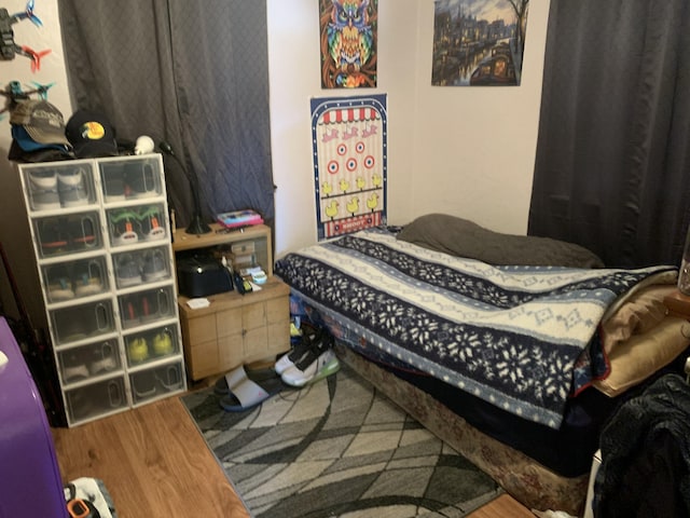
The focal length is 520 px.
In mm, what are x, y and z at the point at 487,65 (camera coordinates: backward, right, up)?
(-2982, 820, 1111)

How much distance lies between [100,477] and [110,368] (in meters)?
0.49

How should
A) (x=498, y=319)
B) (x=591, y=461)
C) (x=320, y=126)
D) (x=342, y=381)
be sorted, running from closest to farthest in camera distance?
(x=591, y=461) < (x=498, y=319) < (x=342, y=381) < (x=320, y=126)

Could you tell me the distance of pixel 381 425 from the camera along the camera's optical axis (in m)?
2.27

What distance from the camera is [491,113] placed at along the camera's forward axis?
3.03m

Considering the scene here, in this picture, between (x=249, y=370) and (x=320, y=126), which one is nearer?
(x=249, y=370)

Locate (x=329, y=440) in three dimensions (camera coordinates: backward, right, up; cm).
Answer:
(-219, -7, -77)

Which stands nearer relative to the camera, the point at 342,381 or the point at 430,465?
the point at 430,465

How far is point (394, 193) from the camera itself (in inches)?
142

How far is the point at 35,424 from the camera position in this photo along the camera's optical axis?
107 cm

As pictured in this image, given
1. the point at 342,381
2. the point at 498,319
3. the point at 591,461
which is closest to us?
the point at 591,461

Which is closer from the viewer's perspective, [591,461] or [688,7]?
[591,461]

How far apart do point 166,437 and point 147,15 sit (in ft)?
6.19

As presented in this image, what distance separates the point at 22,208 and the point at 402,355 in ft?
5.99

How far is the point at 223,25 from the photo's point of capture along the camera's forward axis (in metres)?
2.56

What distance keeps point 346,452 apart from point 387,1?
261 centimetres

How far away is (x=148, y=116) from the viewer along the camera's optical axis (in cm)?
248

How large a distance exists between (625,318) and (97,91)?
2370 mm

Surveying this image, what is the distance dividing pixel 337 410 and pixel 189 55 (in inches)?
71.8

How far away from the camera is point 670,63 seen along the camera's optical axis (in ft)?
7.18

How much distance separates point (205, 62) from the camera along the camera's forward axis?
2.54m

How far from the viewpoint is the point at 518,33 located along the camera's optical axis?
110 inches

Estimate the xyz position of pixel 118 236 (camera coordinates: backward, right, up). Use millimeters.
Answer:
(-2193, -958, 93)
